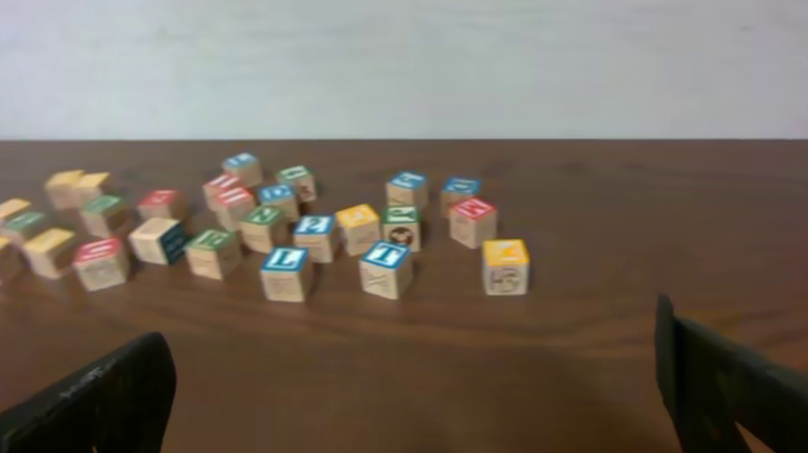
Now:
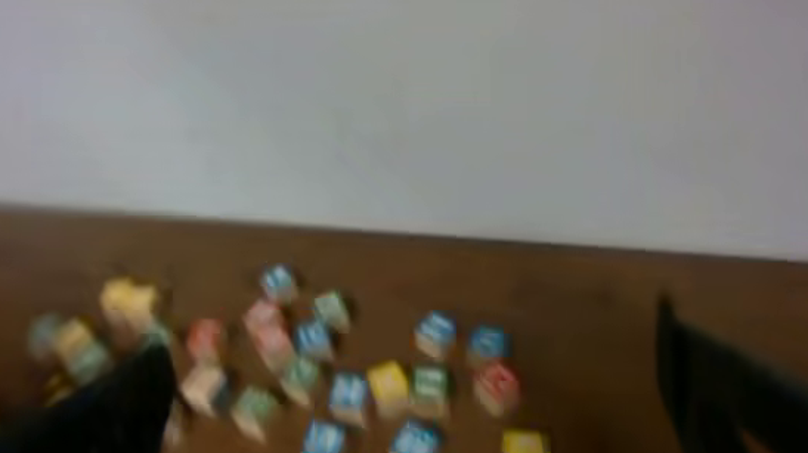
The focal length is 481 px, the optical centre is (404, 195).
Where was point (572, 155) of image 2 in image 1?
[540, 31]
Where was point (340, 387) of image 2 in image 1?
[305, 224]
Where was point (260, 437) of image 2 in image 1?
[215, 272]
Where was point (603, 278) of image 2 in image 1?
[576, 158]
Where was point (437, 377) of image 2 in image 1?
[410, 210]
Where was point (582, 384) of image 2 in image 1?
[561, 225]
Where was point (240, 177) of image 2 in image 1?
[206, 79]
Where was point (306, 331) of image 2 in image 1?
[271, 191]
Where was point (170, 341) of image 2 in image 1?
[120, 204]
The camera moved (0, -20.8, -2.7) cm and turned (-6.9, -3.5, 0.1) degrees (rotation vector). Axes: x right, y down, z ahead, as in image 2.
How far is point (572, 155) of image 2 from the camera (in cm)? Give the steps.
Same point in image 1: (540, 31)
Lens distortion: small
With the camera's turn undone = (540, 31) rotated by (6.9, 3.5, -0.1) degrees = (580, -41)
Disparity in y = -41 - 155 = -196 px
Pixels from centre = -41 - 195 = -236 px
Depth = (focal length · move down - pixels from centre · move ahead) / disparity = (481 · (-20.8) - (-236) · (-2.7)) / (-196) = (-10004.8 - 637.2) / (-196) = -10642 / (-196) = 54.3 cm
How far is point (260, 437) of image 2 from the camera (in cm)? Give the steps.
Same point in image 1: (215, 272)
Lens distortion: small
With the camera's turn undone = (215, 272) rotated by (6.9, 3.5, -0.1) degrees = (250, 213)
Disparity in y = 213 - 437 = -224 px
Pixels from centre = 213 - 195 = 18 px
Depth = (focal length · move down - pixels from centre · move ahead) / disparity = (481 · (-20.8) - 18 · (-2.7)) / (-224) = (-10004.8 - (-48.6)) / (-224) = -9956.2 / (-224) = 44.4 cm
